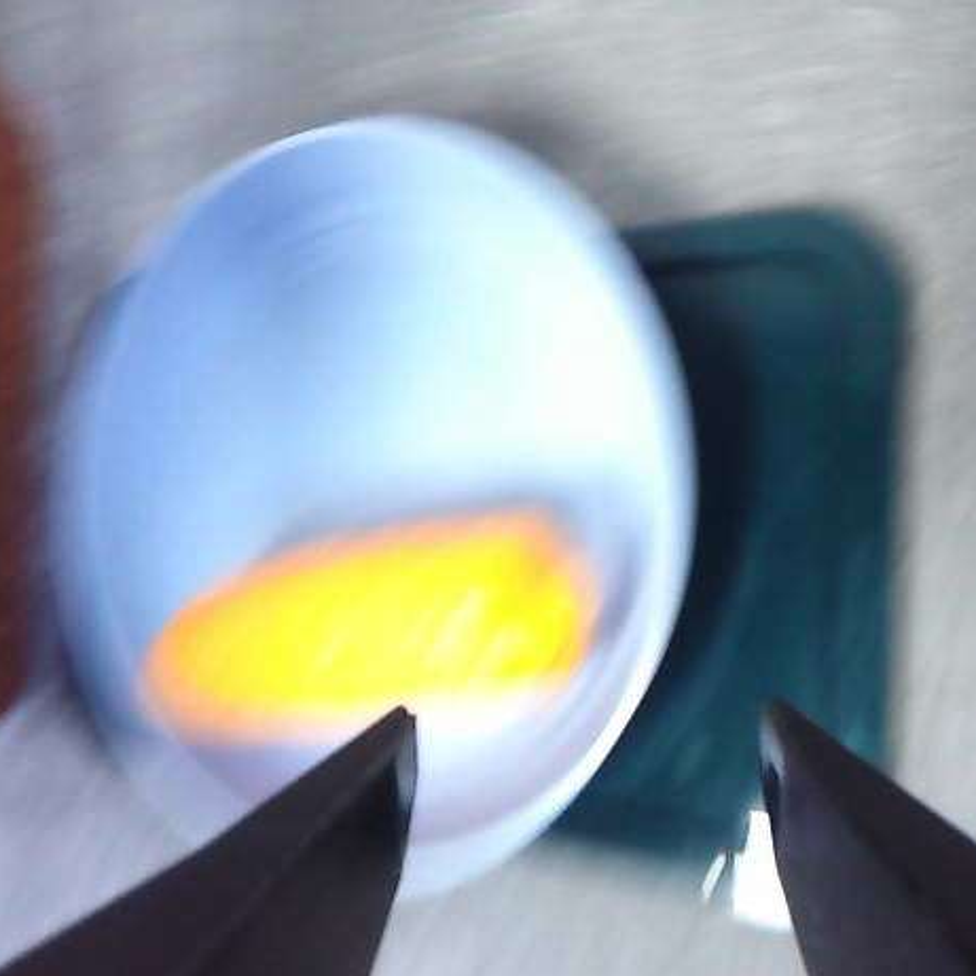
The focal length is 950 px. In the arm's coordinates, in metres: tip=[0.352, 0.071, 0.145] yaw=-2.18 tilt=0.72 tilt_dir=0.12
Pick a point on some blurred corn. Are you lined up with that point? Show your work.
Blurred corn: at (380, 627)
Going straight down, the gripper lands at: (827, 698)
Offset right in the picture: about -0.090 m
Offset up in the picture: about 0.015 m
Picture right, in the arm's axes = (cos(yaw), sin(yaw)) = (cos(-2.18), sin(-2.18)) = (-0.572, -0.820)
Picture up, in the arm's axes = (-sin(yaw), cos(yaw)) = (0.820, -0.572)
Move = offset right * picture right + offset up * picture up = -0.090 * (-0.572, -0.820) + 0.015 * (0.820, -0.572) = (0.064, 0.065) m
Goal = tip + move = (0.352, 0.071) + (0.064, 0.065) = (0.416, 0.136) m
Length of the move = sqrt(0.064^2 + 0.065^2) = 0.091 m
Lined up (within 0.02 m)? 0.091 >= 0.02, so no
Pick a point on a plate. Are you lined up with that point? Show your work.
Plate: at (380, 318)
Going straight down, the gripper lands at: (827, 698)
Offset right in the picture: about -0.121 m
Offset up in the picture: about 0.103 m
Picture right, in the arm's axes = (cos(yaw), sin(yaw)) = (cos(-2.18), sin(-2.18)) = (-0.572, -0.820)
Picture up, in the arm's axes = (-sin(yaw), cos(yaw)) = (0.820, -0.572)
Move = offset right * picture right + offset up * picture up = -0.121 * (-0.572, -0.820) + 0.103 * (0.820, -0.572) = (0.154, 0.040) m
Goal = tip + move = (0.352, 0.071) + (0.154, 0.040) = (0.506, 0.111) m
Length of the move = sqrt(0.154^2 + 0.040^2) = 0.159 m
Lined up (within 0.02 m)? 0.159 >= 0.02, so no
